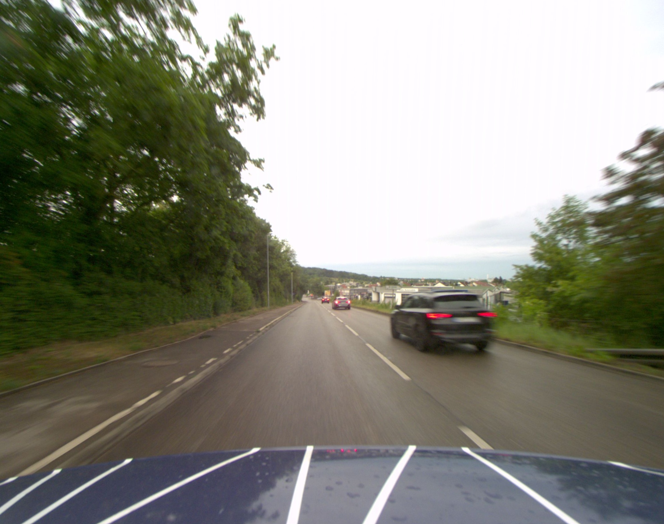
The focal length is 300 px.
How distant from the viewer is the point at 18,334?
6018mm

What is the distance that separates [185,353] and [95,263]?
5.75m

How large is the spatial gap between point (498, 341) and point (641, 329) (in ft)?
20.1

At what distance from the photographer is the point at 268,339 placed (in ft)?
38.4

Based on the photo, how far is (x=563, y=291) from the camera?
12624 mm

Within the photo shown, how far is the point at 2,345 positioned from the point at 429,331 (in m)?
9.26

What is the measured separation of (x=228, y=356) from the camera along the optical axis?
26.5 ft

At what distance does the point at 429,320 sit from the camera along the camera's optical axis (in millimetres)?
7221

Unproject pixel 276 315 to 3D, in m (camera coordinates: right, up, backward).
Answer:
(-4.64, -4.46, -24.04)

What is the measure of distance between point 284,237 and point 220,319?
3428cm

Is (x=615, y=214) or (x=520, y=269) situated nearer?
(x=615, y=214)

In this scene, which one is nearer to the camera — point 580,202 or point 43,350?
point 43,350

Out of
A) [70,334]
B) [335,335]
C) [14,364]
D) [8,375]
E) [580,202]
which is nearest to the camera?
[8,375]

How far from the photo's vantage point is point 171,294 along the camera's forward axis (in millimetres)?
14132

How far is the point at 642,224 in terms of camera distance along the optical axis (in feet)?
21.2

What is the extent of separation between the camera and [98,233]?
1002 cm

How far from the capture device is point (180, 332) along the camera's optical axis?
1169cm

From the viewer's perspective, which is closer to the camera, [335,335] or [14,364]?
[14,364]

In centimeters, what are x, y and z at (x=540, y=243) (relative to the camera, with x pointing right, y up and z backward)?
(1147, 87, -1806)

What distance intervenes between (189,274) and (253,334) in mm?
7180

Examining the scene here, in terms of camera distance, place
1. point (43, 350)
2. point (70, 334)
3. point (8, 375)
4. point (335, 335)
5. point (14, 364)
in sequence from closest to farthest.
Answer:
point (8, 375), point (14, 364), point (43, 350), point (70, 334), point (335, 335)

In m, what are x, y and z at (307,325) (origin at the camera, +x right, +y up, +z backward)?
(-1.47, -3.59, -16.35)

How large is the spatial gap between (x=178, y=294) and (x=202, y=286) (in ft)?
11.3
